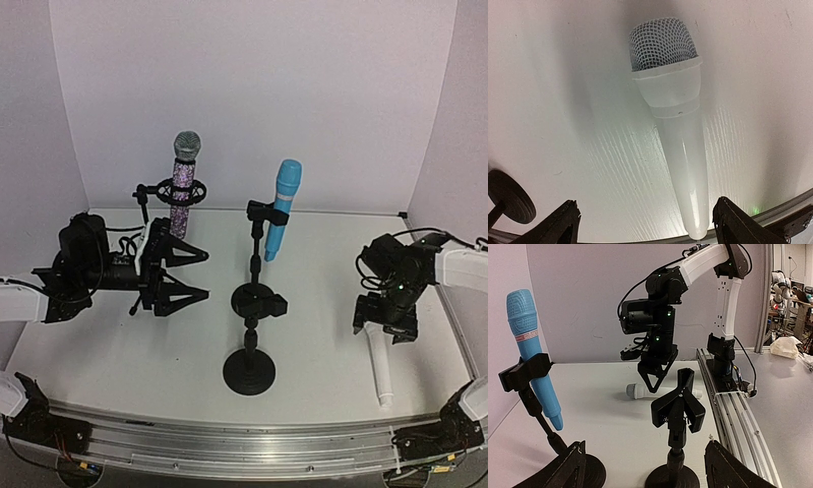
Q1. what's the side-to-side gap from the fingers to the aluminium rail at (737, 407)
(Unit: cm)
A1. right 26.4 cm

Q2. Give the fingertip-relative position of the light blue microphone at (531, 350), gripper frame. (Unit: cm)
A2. left 16.1 cm, up 1.4 cm, forward 13.3 cm

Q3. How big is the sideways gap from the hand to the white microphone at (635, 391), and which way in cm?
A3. left 3.1 cm

